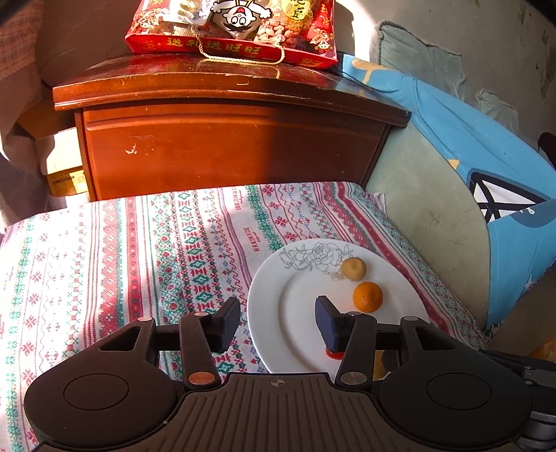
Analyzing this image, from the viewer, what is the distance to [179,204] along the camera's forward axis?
304mm

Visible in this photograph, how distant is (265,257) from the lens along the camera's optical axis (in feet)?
0.939

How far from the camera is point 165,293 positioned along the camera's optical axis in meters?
0.225

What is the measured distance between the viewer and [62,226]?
0.233m

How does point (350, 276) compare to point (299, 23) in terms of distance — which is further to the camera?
point (299, 23)

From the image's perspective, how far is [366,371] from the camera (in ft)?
0.206

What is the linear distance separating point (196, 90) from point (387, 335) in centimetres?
27.2

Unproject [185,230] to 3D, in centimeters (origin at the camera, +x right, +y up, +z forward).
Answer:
(-10.6, 1.1, 28.2)

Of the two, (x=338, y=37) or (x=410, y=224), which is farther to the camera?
(x=338, y=37)

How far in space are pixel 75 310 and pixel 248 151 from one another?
10.89 inches

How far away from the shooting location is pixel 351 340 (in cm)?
8.0

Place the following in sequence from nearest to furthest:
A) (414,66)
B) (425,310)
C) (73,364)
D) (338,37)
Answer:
(73,364)
(425,310)
(414,66)
(338,37)

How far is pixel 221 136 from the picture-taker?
295mm

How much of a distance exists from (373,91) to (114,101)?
1.308 feet

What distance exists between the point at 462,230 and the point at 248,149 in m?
0.306

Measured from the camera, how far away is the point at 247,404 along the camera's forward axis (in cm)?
5.1

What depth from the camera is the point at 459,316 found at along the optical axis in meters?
0.264

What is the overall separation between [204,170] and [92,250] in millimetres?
173

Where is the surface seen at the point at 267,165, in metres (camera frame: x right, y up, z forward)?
(-0.016, 0.104, 0.350)

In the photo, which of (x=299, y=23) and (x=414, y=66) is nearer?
(x=299, y=23)

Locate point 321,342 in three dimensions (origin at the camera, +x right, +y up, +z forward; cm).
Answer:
(3.9, -9.4, 22.3)

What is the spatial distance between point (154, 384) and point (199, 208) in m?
0.278

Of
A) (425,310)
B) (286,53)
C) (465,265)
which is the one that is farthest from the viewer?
(286,53)
